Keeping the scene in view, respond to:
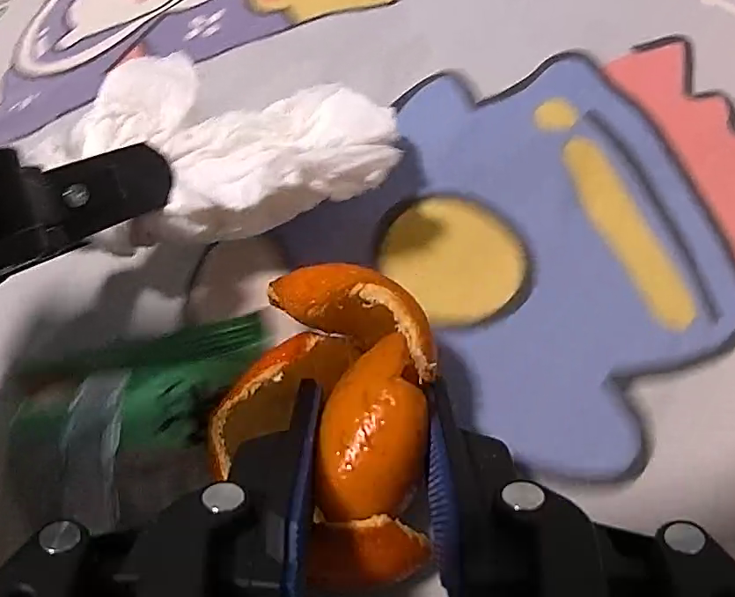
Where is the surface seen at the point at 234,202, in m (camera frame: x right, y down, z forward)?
(-0.034, -0.024, 0.135)

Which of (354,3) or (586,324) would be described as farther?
(354,3)

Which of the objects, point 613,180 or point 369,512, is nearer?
point 369,512

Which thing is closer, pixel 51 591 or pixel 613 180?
pixel 51 591

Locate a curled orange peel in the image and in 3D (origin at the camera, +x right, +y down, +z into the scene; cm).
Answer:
(365, 388), at (0.0, 1.7, 10.1)

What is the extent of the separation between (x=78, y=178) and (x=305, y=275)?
0.194 feet

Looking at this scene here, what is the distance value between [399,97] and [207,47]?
104mm

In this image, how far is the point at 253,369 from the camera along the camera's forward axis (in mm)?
114

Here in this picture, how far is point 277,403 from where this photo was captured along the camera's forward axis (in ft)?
0.365

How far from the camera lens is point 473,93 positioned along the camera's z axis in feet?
0.575

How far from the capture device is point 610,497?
0.115 m

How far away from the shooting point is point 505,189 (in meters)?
0.157

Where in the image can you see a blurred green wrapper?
(145, 379)

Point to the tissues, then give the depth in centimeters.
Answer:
(286, 168), 13.2 centimeters

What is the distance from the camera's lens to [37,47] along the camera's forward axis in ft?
0.905

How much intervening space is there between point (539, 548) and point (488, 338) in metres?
0.078

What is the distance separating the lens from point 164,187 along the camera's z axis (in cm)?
13.4

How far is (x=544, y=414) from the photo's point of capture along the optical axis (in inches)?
5.02

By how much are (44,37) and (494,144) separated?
30.4 cm

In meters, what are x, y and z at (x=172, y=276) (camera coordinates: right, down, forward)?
(-0.064, -0.007, 0.170)
